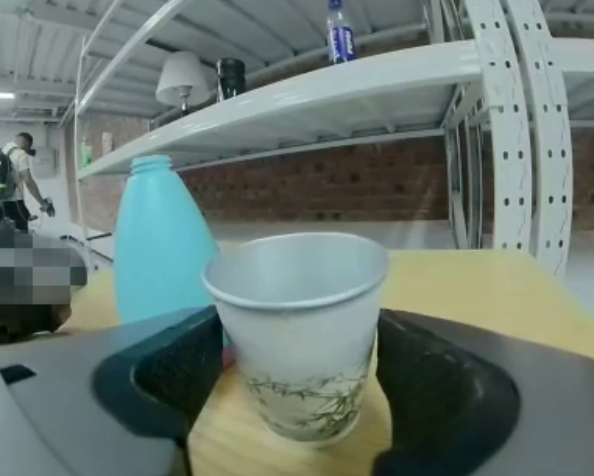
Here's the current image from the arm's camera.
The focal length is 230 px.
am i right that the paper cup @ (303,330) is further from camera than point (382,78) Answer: no
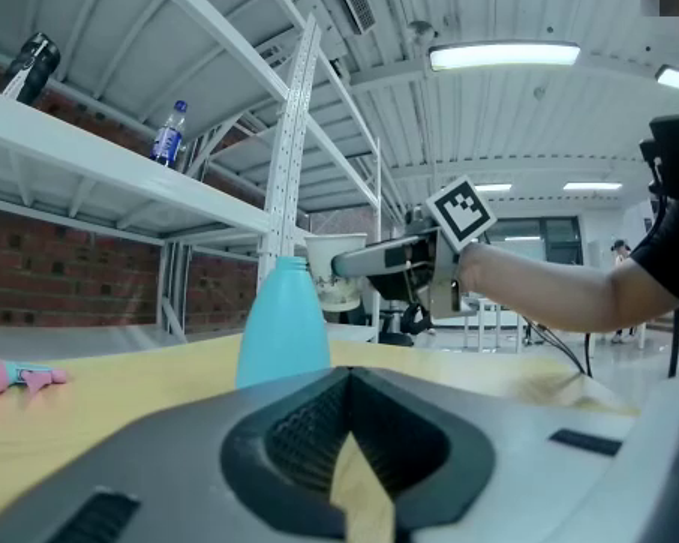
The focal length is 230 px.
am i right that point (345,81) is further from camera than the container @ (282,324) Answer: yes
